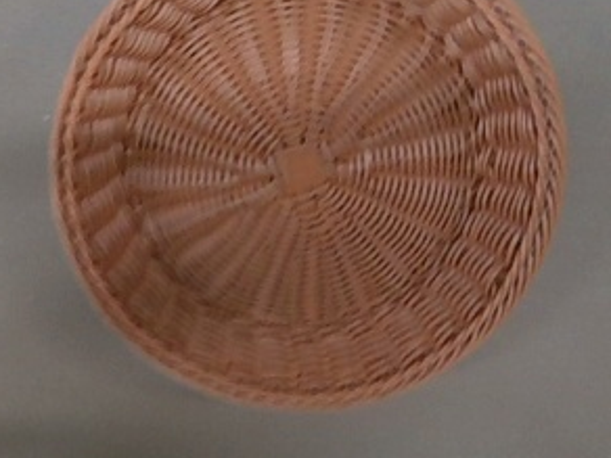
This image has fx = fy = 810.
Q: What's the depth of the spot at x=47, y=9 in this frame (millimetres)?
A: 482 millimetres, roughly.
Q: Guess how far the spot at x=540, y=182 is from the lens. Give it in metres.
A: 0.476 metres.
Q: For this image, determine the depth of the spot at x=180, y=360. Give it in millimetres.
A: Around 499 millimetres.
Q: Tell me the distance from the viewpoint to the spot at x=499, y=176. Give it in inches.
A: Around 19.7 inches.
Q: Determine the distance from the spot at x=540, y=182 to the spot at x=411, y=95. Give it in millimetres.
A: My estimate is 92 millimetres.
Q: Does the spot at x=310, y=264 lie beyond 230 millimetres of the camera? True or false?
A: true
